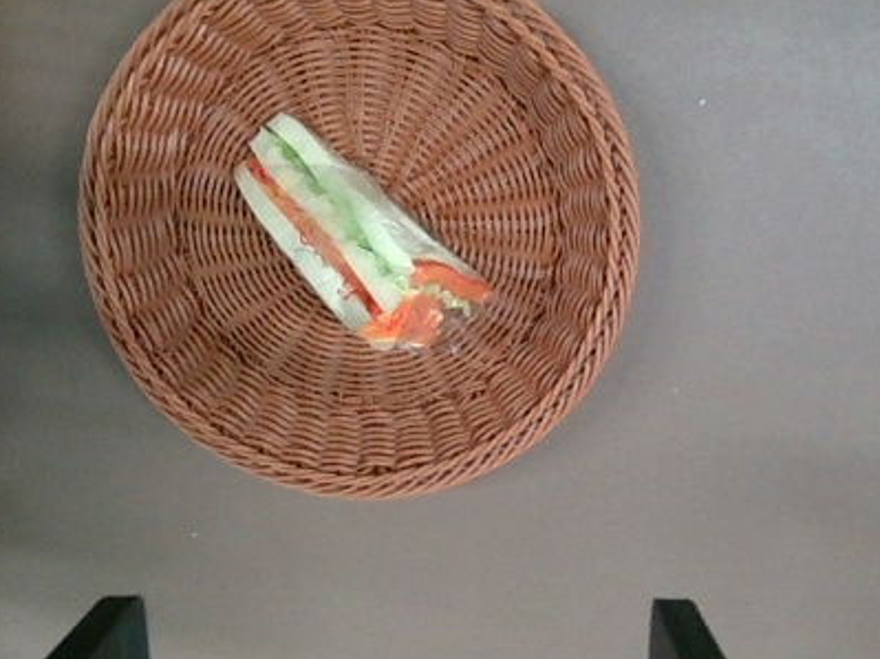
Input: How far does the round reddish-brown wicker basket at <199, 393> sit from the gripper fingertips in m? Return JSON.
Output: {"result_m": 0.349}
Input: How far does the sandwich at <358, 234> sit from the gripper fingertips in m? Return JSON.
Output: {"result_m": 0.262}
